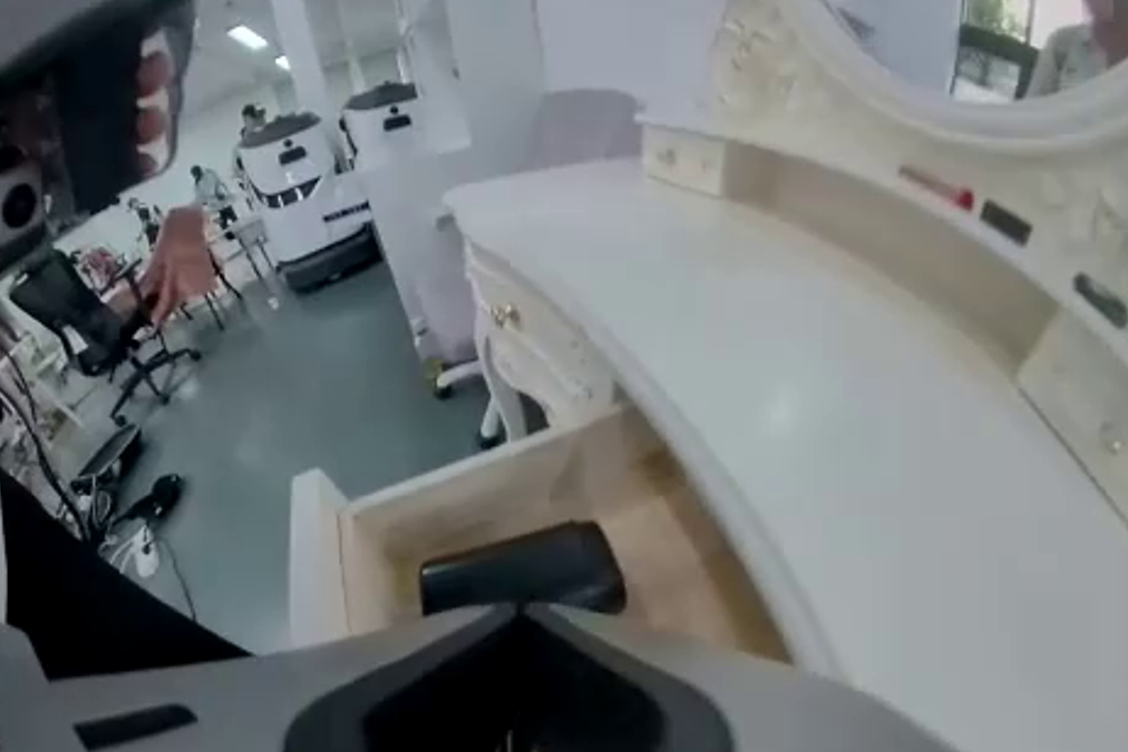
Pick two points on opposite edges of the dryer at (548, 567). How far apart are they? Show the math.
True span ≈ 12.7 cm
Endpoints: (421, 567), (618, 567)
Span in the image = 618 − 421 = 197 px
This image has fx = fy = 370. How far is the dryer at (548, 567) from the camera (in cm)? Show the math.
Depth = focal length × true span ÷ span in the image = 370 × 12.7 ÷ 197 = 23.9 cm
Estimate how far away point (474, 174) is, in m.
0.955
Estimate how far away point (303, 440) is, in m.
1.303
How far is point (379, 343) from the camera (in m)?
1.597
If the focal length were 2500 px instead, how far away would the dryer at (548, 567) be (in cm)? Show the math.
Depth = focal length × true span ÷ span in the image = 2500 × 12.7 ÷ 197 = 161.2 cm
